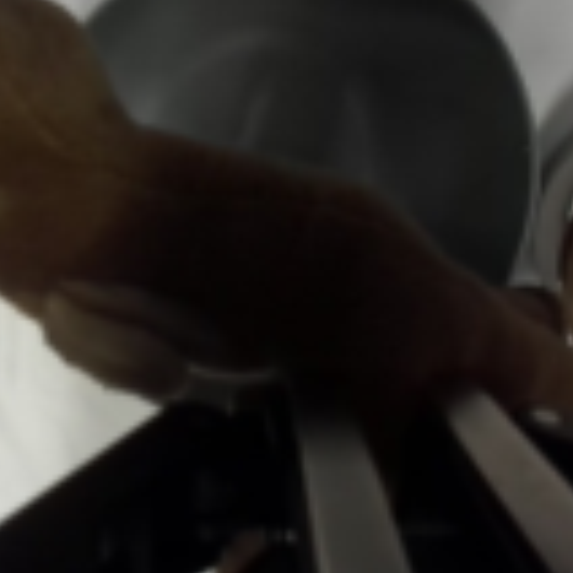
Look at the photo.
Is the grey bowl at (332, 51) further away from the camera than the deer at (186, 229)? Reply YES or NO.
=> YES
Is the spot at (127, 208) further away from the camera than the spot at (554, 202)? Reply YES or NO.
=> NO
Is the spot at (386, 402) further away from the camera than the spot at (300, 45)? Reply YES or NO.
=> NO
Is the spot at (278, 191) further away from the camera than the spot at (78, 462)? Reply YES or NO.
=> NO
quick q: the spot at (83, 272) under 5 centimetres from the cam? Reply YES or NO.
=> NO
